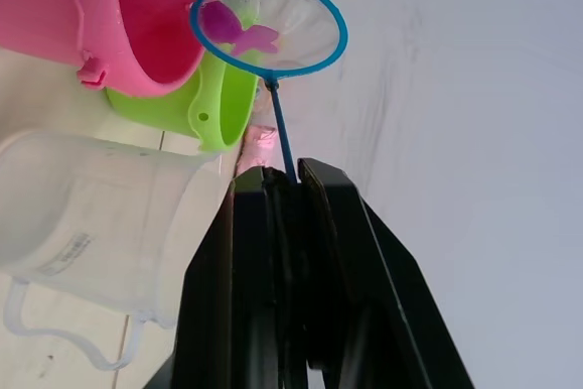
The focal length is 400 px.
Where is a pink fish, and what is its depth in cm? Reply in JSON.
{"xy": [222, 26], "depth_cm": 19.0}
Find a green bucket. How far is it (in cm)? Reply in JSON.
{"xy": [210, 109], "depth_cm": 26.9}
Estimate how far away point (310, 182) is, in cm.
7.6
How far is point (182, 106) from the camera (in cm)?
27.5
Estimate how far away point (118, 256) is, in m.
0.19
